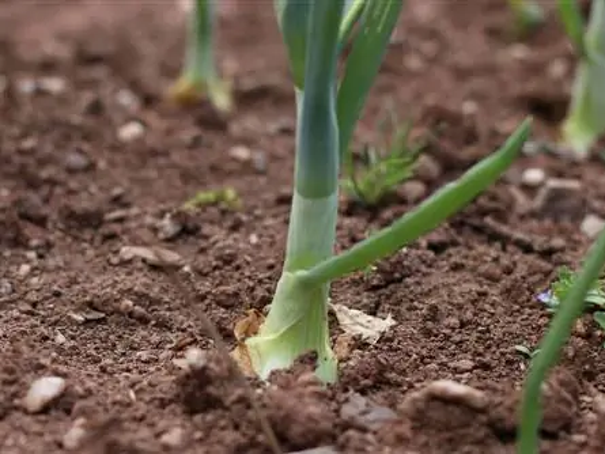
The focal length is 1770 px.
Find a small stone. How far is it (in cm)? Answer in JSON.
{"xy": [447, 394], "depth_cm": 64.8}
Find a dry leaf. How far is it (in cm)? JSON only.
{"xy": [242, 336], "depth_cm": 70.9}
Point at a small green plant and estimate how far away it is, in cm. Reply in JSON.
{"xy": [597, 291], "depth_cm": 72.6}
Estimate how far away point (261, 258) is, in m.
0.805
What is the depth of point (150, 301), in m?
0.767
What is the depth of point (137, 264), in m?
0.805
